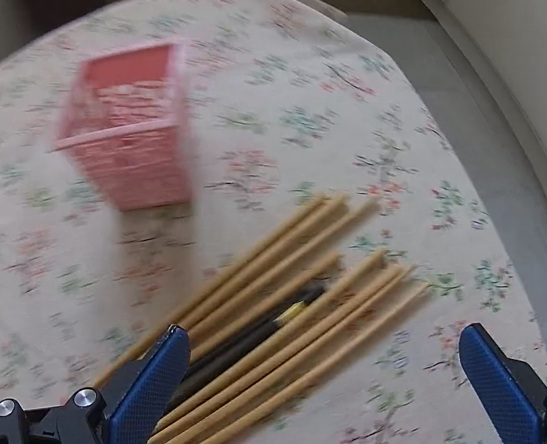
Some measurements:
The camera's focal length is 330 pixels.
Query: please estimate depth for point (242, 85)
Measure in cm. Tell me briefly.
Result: Roughly 38.8cm from the viewpoint.
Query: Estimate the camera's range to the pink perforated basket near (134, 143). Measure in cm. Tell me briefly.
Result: About 23.5cm from the camera.
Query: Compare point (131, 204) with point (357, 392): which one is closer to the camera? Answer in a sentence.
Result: Point (357, 392) is in front.
